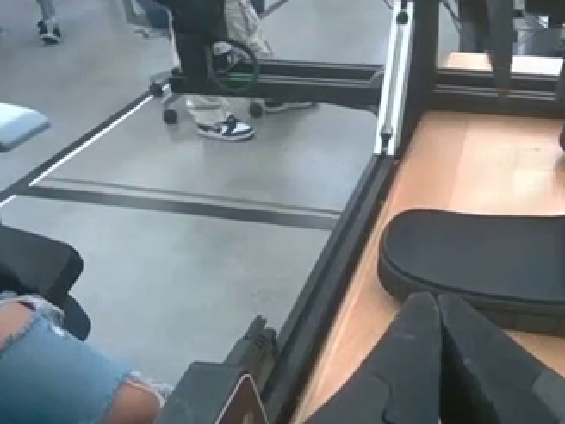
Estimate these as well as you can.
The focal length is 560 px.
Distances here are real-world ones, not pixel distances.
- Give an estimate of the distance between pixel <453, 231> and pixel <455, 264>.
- 0.03 metres
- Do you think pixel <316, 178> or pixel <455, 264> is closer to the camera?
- pixel <455, 264>
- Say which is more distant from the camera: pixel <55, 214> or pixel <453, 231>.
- pixel <55, 214>
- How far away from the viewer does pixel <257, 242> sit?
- 1.84 metres
